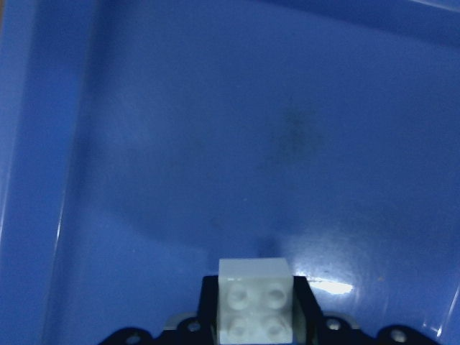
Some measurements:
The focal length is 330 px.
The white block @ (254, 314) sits 2 centimeters from the gripper's fingertips.
